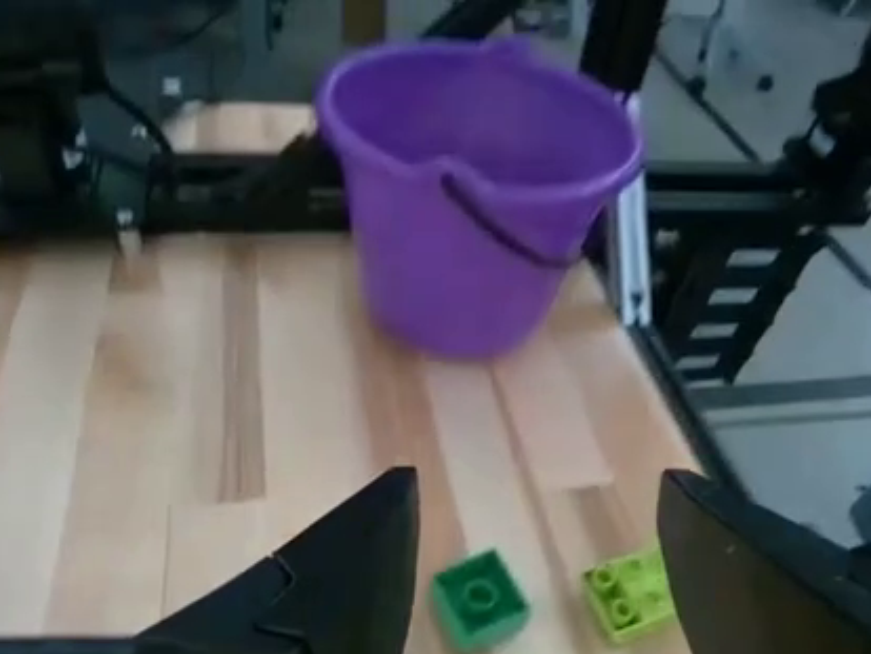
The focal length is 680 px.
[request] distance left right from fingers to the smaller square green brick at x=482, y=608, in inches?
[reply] 0.4 inches to the left to line up with the smaller square green brick at x=482, y=608.
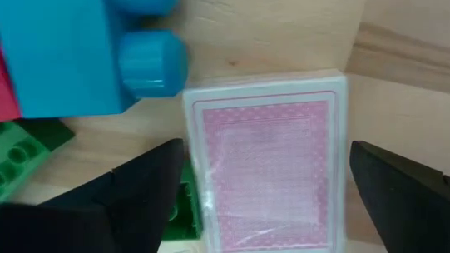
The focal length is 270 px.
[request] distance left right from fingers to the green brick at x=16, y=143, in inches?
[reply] 4.2 inches to the left to line up with the green brick at x=16, y=143.
